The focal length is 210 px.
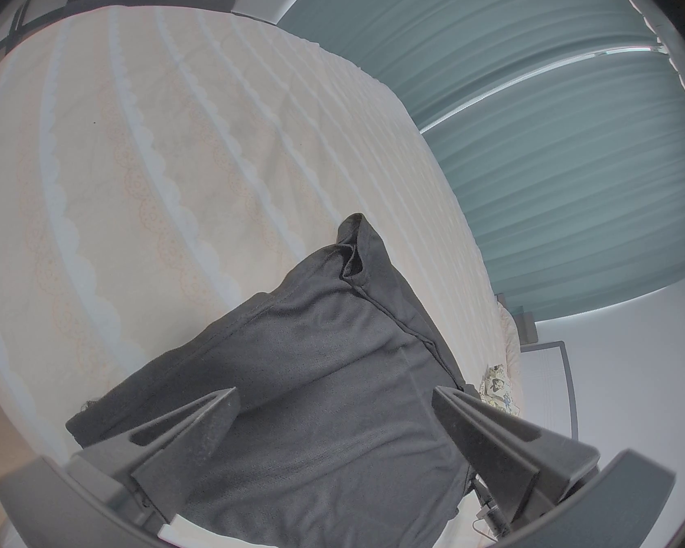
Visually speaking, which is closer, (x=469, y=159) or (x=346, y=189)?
(x=346, y=189)

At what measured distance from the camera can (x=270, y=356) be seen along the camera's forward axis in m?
0.139

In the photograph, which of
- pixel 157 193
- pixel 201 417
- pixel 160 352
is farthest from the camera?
pixel 157 193

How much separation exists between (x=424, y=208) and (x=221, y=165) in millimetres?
488

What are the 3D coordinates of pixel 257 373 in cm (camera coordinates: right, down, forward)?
(-5.8, 6.7, 12.7)

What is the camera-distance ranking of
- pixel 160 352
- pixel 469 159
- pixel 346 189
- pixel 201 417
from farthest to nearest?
pixel 469 159 > pixel 346 189 > pixel 160 352 > pixel 201 417

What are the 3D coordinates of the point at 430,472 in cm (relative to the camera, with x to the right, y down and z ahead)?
(14.3, 30.8, 23.3)

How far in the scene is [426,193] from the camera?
1.936 ft

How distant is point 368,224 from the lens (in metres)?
0.242

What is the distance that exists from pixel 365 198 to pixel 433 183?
559mm

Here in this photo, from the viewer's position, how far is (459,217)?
94.6 centimetres

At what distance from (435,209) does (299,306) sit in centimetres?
59.4

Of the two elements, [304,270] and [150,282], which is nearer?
[150,282]

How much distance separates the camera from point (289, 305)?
0.163 m

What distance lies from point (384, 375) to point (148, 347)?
22.2cm

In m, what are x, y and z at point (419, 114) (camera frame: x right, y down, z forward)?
(0.516, -1.065, 1.181)

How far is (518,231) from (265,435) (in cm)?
177.8

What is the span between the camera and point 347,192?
281 millimetres

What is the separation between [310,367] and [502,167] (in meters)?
1.628

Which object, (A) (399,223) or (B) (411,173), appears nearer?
(A) (399,223)

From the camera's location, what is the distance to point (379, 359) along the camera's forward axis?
0.735ft

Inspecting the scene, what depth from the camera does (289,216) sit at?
0.648 ft

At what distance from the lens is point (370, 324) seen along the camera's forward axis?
0.226 m
